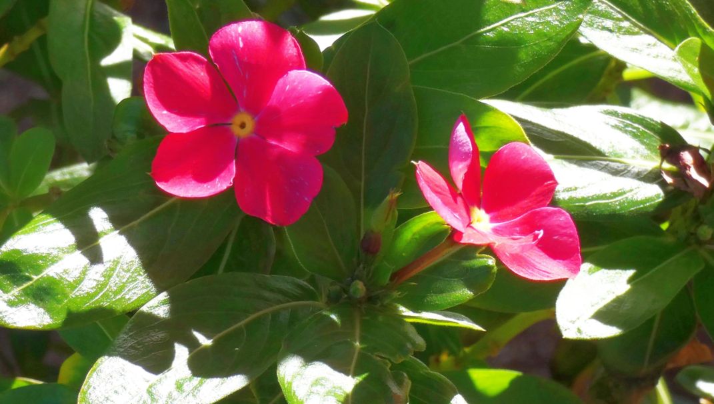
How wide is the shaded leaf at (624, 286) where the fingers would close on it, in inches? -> 0.7 in
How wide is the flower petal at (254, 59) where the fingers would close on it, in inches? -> 0.6 in
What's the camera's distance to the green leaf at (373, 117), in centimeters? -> 22.4 cm
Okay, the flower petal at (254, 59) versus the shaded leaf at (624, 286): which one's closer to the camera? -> The flower petal
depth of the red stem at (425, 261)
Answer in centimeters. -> 20.9 cm
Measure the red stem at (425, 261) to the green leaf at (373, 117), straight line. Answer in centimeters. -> 3.3 cm
